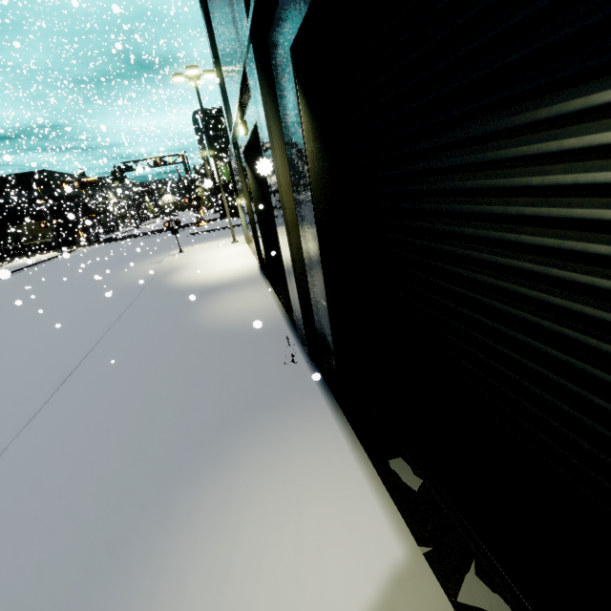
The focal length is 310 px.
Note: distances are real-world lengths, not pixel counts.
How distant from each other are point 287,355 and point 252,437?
6.72ft

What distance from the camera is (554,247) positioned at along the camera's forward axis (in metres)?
1.41

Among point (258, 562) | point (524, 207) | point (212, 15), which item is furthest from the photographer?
point (212, 15)

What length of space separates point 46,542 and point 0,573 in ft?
1.21

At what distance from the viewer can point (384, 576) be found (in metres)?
2.48

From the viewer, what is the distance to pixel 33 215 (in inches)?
1796

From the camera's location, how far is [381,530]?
9.16 feet

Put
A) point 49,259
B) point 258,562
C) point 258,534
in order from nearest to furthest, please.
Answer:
point 258,562 → point 258,534 → point 49,259

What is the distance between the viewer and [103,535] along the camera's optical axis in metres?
3.19

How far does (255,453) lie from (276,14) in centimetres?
513

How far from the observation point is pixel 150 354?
7.02m

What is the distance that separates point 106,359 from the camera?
7148 mm

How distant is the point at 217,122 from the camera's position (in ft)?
156

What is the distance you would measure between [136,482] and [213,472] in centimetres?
96

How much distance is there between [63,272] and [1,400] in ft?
69.3

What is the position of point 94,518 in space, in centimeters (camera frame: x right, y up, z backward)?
(-233, -235, -337)

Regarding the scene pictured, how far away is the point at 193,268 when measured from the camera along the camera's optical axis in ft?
50.5

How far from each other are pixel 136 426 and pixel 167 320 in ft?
15.4

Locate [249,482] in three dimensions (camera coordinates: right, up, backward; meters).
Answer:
(-0.64, -2.02, -3.48)

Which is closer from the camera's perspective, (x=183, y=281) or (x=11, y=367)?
(x=11, y=367)

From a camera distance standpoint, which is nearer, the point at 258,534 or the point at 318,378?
the point at 258,534

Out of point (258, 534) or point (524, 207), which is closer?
point (524, 207)

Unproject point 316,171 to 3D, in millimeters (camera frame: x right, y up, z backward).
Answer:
(132, 1617, -3684)
